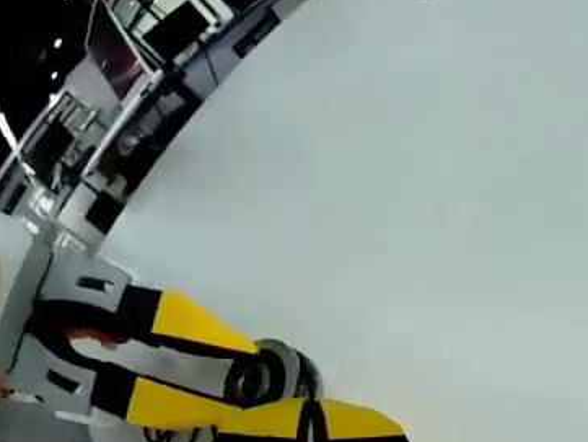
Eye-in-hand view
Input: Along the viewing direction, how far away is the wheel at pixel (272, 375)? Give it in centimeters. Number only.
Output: 12.6
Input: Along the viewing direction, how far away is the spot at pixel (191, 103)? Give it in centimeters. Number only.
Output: 83.0
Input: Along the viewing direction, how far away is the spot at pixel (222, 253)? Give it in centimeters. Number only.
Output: 24.9
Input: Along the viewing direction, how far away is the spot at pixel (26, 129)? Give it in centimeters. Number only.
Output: 429.1
